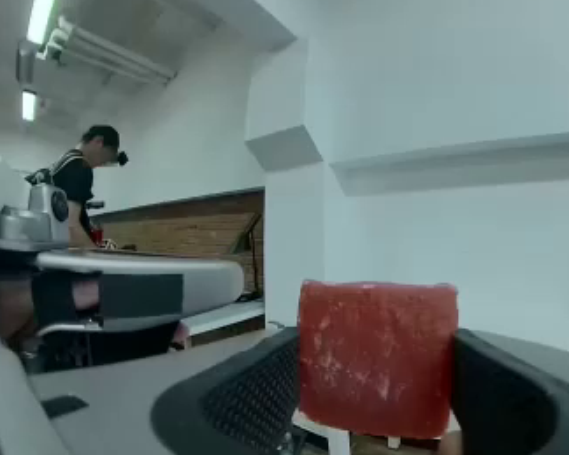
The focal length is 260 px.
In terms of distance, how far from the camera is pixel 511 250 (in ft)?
2.59

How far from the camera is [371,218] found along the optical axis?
4.065ft

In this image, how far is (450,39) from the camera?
0.82 metres

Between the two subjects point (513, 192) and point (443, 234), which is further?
point (443, 234)

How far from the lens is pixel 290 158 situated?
132.2 centimetres

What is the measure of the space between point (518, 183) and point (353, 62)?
986mm

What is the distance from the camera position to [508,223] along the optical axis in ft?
2.62

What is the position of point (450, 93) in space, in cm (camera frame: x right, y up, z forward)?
(63.5, 54.5, 83.4)

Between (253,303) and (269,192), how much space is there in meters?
0.62

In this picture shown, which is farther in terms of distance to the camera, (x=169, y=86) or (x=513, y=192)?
(x=169, y=86)

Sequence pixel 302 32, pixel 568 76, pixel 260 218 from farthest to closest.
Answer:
pixel 260 218 > pixel 302 32 > pixel 568 76

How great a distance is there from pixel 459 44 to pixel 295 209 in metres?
1.09

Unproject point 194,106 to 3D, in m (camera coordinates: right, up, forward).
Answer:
(-0.821, 1.000, 2.240)

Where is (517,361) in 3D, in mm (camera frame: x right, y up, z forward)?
(58, -39, 50)

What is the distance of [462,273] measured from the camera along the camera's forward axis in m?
0.93

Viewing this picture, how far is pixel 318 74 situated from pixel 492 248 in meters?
1.14

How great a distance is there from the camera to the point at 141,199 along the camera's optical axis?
283.2 cm

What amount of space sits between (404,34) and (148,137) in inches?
109.52

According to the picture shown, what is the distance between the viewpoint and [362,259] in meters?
1.27

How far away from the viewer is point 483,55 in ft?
2.39

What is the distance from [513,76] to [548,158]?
1.234 ft

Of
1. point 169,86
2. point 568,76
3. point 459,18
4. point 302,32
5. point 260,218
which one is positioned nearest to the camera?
point 568,76

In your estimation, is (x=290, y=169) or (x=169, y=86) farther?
(x=169, y=86)
